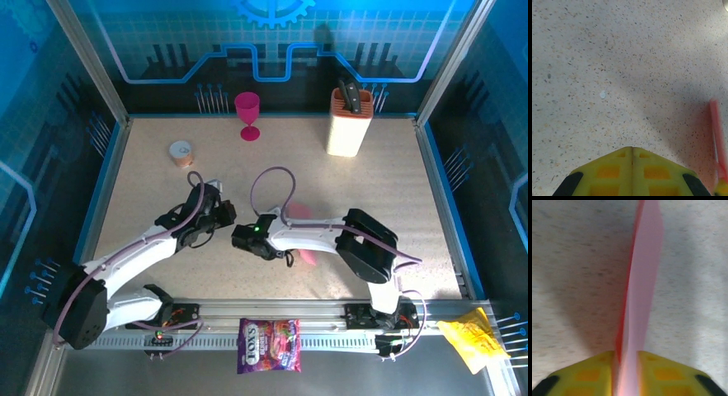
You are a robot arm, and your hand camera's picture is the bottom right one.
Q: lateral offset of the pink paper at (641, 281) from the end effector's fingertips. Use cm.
1.7 cm right.
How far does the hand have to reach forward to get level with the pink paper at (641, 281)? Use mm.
91 mm.
